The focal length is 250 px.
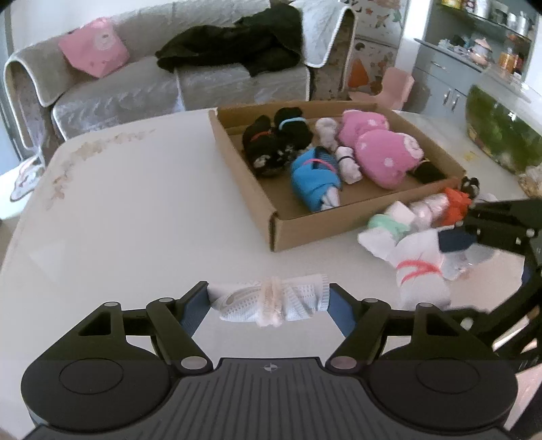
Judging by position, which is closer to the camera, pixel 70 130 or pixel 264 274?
pixel 264 274

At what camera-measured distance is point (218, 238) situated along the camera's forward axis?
24.1cm

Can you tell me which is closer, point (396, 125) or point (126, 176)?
point (126, 176)

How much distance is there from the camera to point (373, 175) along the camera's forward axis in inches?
11.43

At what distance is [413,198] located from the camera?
0.857 feet

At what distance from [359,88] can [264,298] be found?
157.3 centimetres

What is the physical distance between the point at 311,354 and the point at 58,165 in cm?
46.3

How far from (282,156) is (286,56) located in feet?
2.992

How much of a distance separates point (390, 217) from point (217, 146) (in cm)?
24.7

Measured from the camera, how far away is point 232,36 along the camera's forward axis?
84.0cm

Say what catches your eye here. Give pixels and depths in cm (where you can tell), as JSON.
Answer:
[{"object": "fish tank", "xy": [501, 135]}, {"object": "sofa", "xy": [135, 91], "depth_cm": 80.3}, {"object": "cardboard box", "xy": [305, 233], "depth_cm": 22.5}, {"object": "white table", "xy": [135, 220], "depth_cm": 24.6}, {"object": "pale band", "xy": [294, 303]}]

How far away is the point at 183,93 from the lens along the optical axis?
0.870 metres

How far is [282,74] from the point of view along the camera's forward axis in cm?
94.0

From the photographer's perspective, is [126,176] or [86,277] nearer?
[86,277]

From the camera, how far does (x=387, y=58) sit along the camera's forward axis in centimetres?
118.2

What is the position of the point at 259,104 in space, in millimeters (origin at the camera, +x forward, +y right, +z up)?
(346, -18, 187)

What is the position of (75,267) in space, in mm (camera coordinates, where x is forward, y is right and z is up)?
(200, -200, -38)

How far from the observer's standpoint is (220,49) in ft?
2.826
